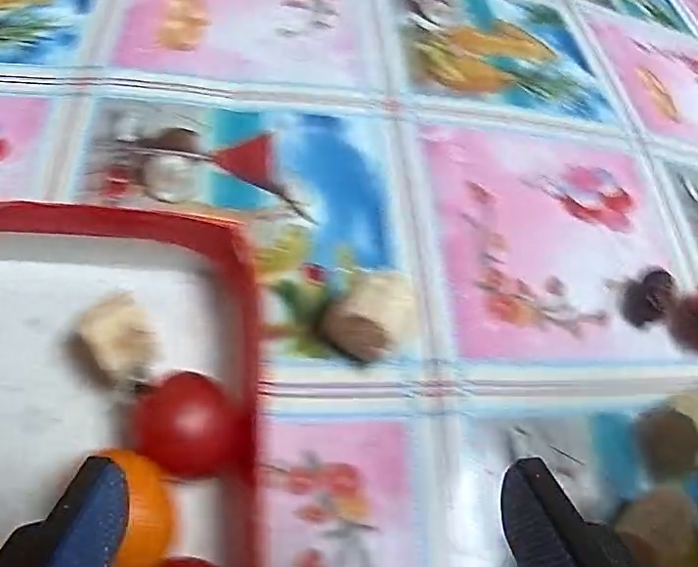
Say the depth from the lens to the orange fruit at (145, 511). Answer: 5 inches
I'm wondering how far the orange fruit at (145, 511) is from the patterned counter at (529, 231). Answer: 8 inches
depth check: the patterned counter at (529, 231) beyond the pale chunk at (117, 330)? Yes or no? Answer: yes
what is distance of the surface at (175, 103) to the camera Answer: 10 inches
